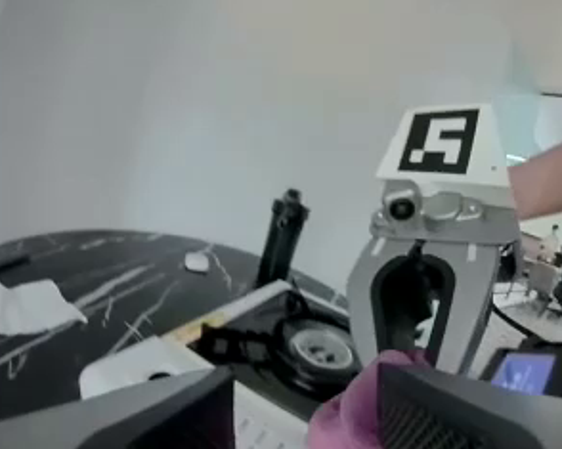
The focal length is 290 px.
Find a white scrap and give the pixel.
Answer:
[31,302]

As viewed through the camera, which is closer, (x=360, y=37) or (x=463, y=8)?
(x=360, y=37)

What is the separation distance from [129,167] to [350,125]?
2.906 feet

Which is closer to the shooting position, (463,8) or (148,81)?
(148,81)

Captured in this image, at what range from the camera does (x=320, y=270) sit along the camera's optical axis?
4.516 ft

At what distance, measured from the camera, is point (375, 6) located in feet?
3.422

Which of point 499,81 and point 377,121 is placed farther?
point 499,81

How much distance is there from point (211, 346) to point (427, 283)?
20.4 cm

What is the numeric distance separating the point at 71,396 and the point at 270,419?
208 millimetres

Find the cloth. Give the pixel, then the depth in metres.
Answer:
(354, 442), 0.096 metres

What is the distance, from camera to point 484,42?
1390 millimetres

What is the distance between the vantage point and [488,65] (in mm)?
1468

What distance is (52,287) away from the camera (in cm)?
37.3

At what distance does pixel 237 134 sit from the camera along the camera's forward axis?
3.299 feet

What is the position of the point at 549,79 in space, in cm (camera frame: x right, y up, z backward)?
(251.3, 140.8, -189.7)

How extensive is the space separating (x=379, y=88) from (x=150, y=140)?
98.1 centimetres

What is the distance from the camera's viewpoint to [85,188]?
850 mm

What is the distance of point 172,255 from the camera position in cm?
65.3

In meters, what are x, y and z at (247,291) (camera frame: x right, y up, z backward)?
(-0.070, -0.138, -0.586)

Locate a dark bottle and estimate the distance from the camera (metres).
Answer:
(280, 239), 0.642 metres
